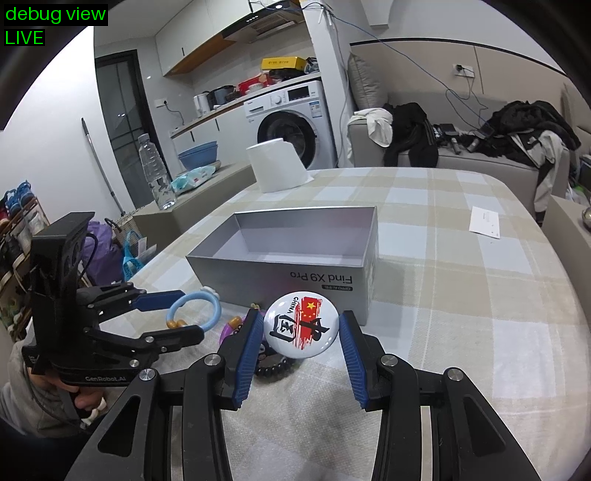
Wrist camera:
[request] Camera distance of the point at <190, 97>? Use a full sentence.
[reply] The distance between the lens and the point at <190, 97> is 191.8 centimeters.
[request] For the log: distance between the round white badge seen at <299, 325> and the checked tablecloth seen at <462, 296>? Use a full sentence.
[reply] The vector from the round white badge seen at <299, 325> to the checked tablecloth seen at <462, 296> has a length of 16.3 centimeters.
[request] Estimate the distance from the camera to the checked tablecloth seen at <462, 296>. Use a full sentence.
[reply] The image puts the checked tablecloth seen at <462, 296> at a depth of 17.5 centimeters.
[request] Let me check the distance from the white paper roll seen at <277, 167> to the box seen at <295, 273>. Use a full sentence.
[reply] The estimated distance from the box seen at <295, 273> to the white paper roll seen at <277, 167> is 40.4 centimeters.
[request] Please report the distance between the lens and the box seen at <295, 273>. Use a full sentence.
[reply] The range from the camera to the box seen at <295, 273> is 17.1 centimeters.
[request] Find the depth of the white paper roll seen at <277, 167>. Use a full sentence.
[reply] The distance between the camera and the white paper roll seen at <277, 167> comes out to 50.3 centimeters.
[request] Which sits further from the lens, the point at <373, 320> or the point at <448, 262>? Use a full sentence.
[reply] For the point at <448, 262> versus the point at <373, 320>, the deeper object is the point at <448, 262>.
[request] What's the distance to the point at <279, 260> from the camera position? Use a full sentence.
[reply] The distance between the camera and the point at <279, 260> comes out to 28.7 centimeters.
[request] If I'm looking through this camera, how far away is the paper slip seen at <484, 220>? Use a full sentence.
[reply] Along the camera's viewing axis, the paper slip seen at <484, 220> is 25.7 centimeters out.
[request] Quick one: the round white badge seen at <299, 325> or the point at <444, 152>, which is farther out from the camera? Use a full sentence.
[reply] Depth comparison of the point at <444, 152> and the round white badge seen at <299, 325>: the farther is the point at <444, 152>.
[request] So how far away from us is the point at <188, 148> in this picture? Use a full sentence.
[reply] Relative to the camera, the point at <188, 148> sits at a depth of 190.2 centimeters.
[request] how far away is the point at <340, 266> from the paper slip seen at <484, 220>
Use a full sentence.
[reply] A string stretched from the paper slip seen at <484, 220> to the point at <340, 266> would measure 27.5 centimeters.
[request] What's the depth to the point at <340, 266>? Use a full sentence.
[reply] In this image, the depth of the point at <340, 266> is roughly 15.2 centimeters.
